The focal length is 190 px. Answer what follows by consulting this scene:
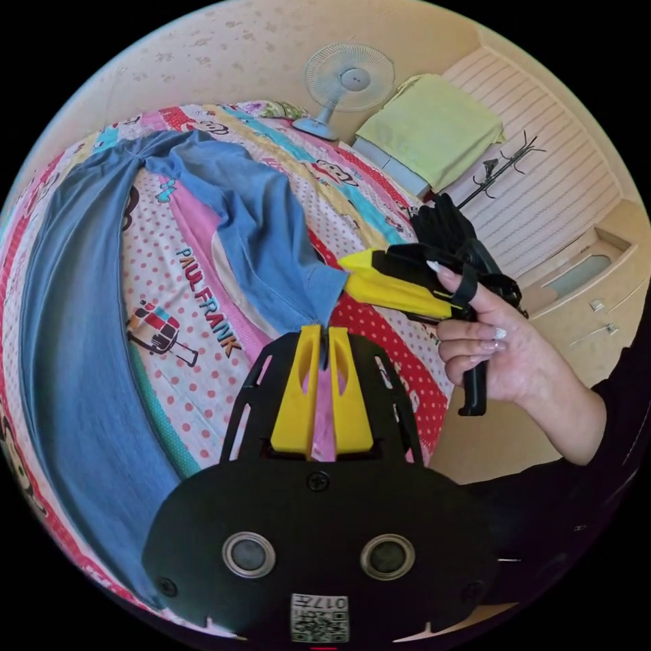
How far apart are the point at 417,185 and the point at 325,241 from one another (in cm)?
173.4

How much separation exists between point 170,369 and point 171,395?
29 millimetres

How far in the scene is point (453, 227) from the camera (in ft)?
1.679

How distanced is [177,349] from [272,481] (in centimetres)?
21.1

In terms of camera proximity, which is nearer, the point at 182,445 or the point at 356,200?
the point at 182,445

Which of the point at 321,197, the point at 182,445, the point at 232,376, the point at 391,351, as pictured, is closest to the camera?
the point at 182,445

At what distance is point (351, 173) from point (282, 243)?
59.8cm

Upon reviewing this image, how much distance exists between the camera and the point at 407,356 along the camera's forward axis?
0.322m

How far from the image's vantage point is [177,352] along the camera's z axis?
18.3 cm

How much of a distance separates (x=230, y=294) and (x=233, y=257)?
60 mm

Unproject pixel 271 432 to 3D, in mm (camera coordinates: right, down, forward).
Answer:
(-20, 40, 63)

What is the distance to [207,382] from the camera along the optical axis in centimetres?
18.5

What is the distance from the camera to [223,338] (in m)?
0.219

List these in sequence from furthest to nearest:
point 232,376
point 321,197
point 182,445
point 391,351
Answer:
point 321,197, point 391,351, point 232,376, point 182,445

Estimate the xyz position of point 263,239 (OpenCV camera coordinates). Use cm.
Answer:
(-10.0, -13.8, 28.4)

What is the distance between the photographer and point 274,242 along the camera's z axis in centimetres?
28.9

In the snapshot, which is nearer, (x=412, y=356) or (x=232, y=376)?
(x=232, y=376)

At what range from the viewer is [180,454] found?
133 mm

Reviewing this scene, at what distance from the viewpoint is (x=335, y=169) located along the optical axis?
1.900ft

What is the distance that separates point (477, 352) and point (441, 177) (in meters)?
1.967

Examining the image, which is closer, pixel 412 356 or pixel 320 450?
pixel 320 450

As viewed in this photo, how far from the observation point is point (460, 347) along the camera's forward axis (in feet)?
0.481

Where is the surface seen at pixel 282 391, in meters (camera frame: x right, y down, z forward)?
(-0.019, 0.029, 0.079)
